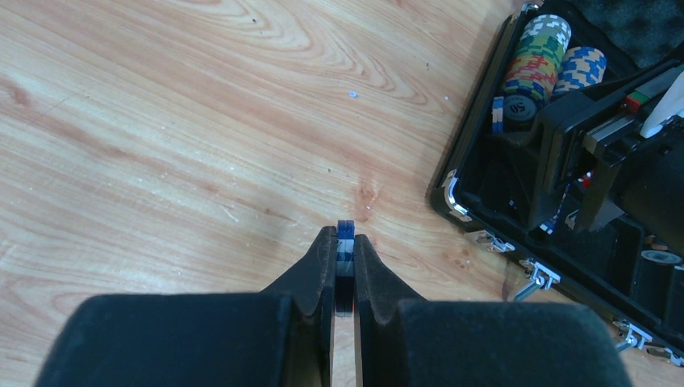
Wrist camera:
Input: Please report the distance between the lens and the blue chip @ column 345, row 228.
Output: About 14.0 centimetres from the camera.
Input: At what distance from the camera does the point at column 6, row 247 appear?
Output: Looks like 17.6 centimetres.
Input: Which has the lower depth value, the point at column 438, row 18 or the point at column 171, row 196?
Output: The point at column 171, row 196, it seems.
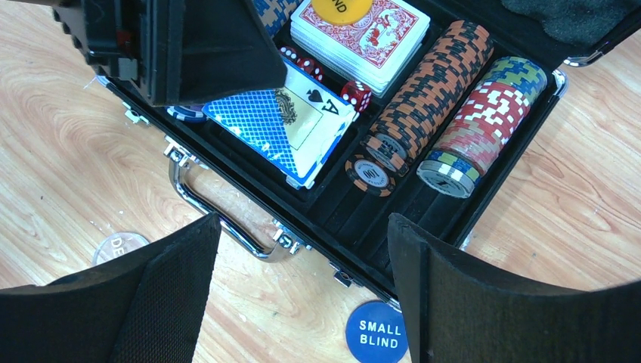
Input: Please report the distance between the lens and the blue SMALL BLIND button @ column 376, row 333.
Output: About 24.2 centimetres from the camera.
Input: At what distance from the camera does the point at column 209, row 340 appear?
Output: Looks like 25.1 centimetres.
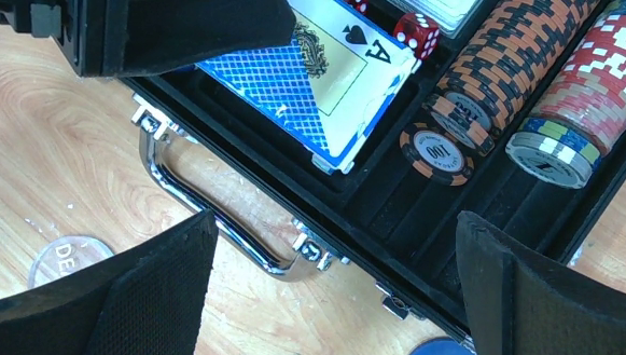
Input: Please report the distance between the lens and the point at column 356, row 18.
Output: About 21.3 centimetres from the camera.
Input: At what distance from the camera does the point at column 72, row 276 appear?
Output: Looks like 9.9 centimetres.
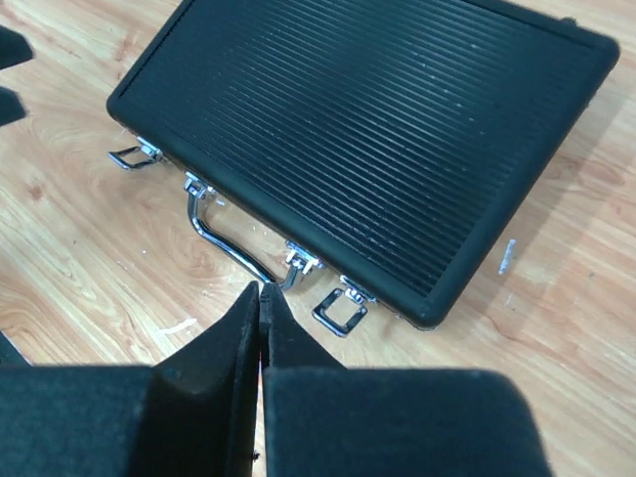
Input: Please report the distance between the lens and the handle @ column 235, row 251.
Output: About 34.4 centimetres from the camera.
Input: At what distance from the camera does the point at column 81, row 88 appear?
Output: Looks like 42.8 centimetres.
